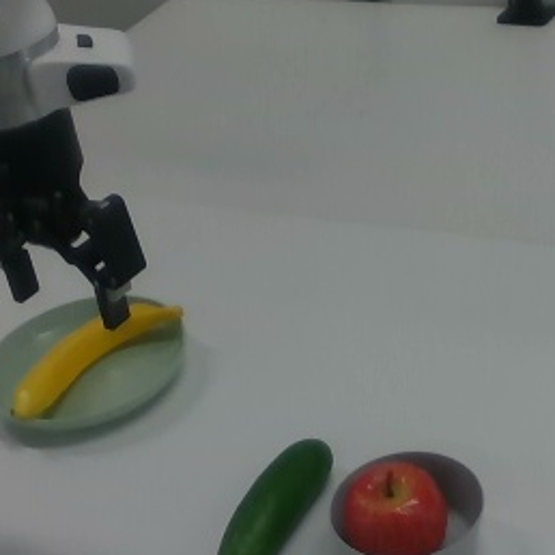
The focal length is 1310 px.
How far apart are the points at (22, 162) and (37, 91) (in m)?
0.05
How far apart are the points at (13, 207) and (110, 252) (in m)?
0.09
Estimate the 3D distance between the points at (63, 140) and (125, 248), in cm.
8.5
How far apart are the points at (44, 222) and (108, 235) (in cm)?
5.1
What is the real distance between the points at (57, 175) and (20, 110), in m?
0.06
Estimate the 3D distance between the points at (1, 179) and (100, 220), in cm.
6.9
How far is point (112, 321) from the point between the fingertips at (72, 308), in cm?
5.1
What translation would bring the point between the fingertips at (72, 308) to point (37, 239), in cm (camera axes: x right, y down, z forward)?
-1.5, -4.9, -4.4
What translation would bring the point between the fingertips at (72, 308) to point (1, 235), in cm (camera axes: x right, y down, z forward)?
-4.4, -5.3, -3.2
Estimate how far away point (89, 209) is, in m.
0.88
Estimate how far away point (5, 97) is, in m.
0.82
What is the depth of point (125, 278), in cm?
89.2
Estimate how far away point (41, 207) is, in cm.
89.3
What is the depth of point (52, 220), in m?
0.89
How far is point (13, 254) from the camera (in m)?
0.96
